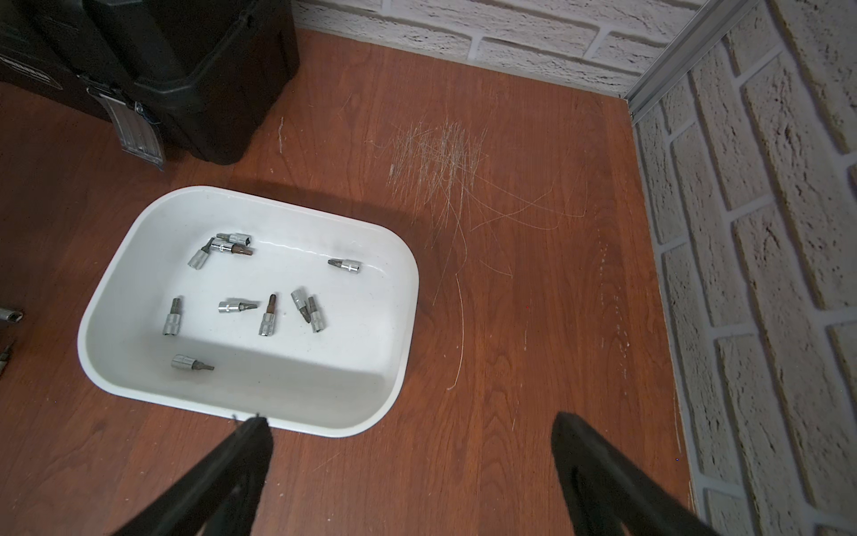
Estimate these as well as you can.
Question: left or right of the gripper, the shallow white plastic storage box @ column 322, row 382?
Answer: left

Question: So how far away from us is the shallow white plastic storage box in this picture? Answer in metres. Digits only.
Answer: 0.286

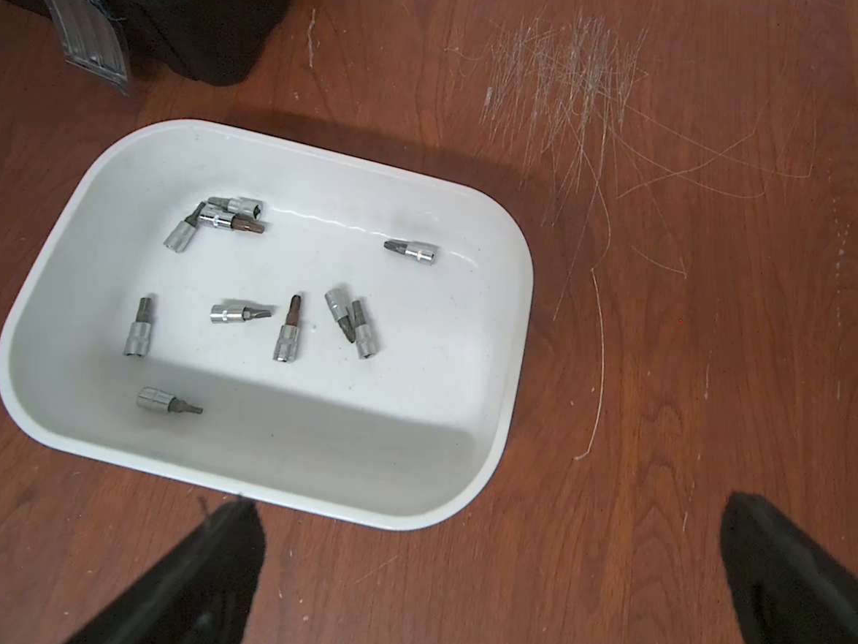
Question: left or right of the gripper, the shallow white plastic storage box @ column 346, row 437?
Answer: left

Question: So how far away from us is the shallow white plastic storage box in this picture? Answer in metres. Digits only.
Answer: 0.287

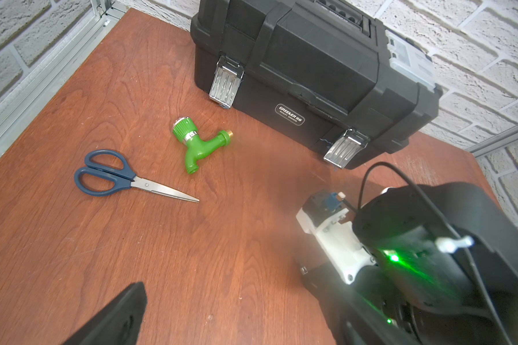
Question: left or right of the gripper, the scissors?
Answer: left

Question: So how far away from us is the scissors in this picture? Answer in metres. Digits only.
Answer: 0.276

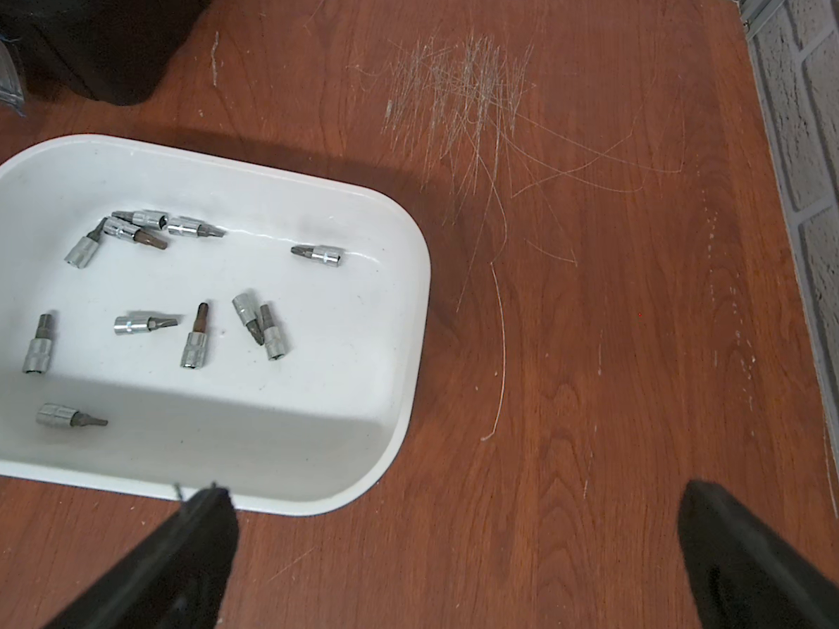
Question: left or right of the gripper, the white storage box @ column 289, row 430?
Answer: left

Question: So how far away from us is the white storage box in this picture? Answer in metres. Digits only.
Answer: 0.287

